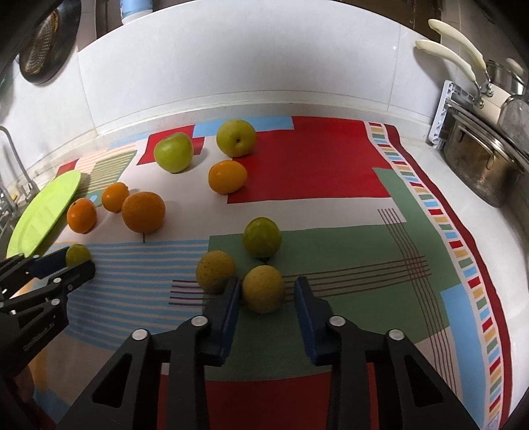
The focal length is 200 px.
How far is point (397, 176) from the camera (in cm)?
22.4
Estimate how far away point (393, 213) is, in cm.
17.9
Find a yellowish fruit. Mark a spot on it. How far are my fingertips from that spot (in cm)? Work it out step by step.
Where the fingertips would meet: pixel (269, 283), depth ≈ 12.9 cm
Yellowish fruit: pixel (263, 285), depth ≈ 11.2 cm
Ahead = object depth − fingertip depth = 11.2 − 12.9 = -1.7 cm
Right of the fingertips ≈ -0.3 cm
Down from the fingertips ≈ -0.4 cm
Total distance = √(ahead² + right² + down²) = √((-1.7)² + (-0.3)² + (-0.4)²) = 1.8 cm
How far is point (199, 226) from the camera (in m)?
0.171
